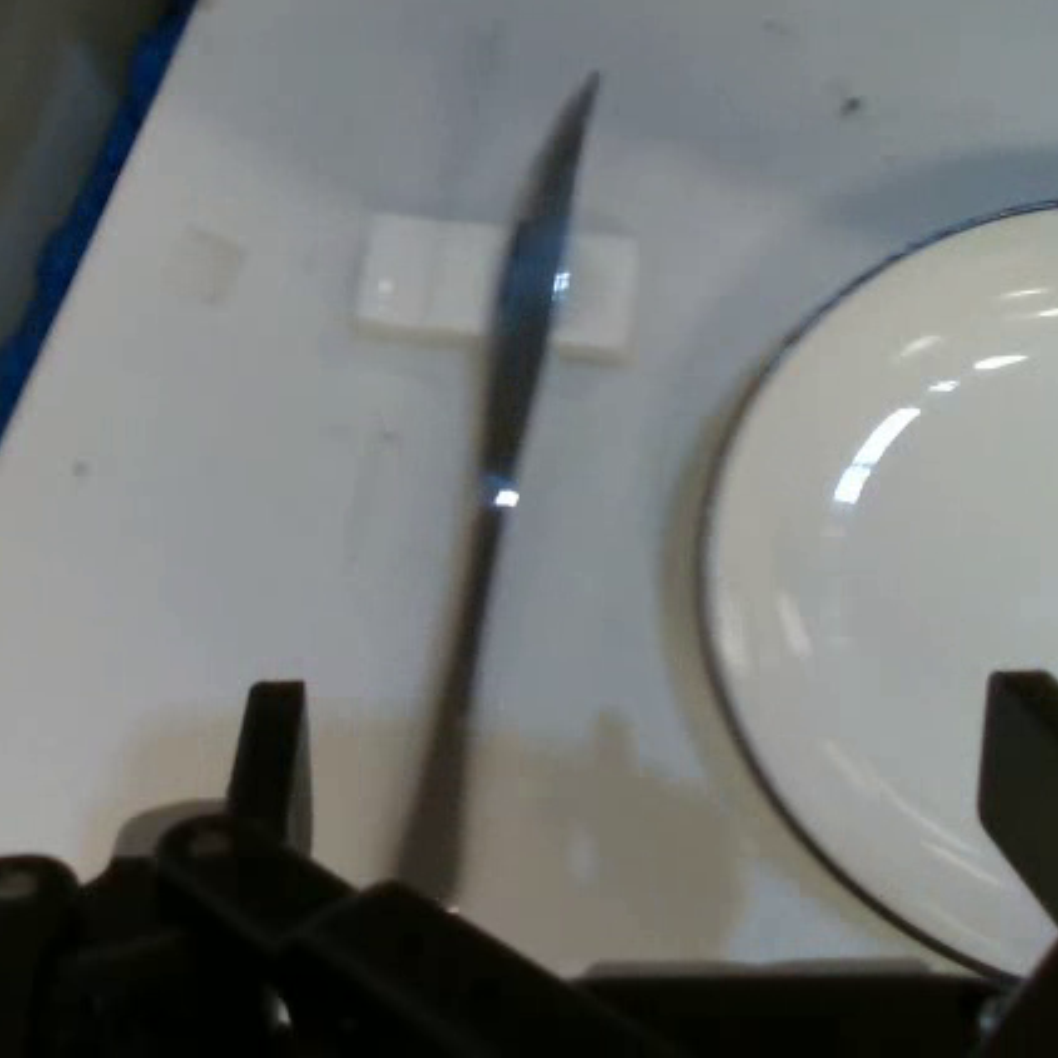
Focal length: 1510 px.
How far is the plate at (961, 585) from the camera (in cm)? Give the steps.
True span ≈ 16.4 cm
Edges: (930, 241), (930, 943)
Span in the image = 943 - 241 = 702 px
Depth = focal length * true span / span in the image = 1510 * 16.4 / 702 = 35.3 cm
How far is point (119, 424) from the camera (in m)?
0.44
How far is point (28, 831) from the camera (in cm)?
42.3
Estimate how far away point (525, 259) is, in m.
0.40
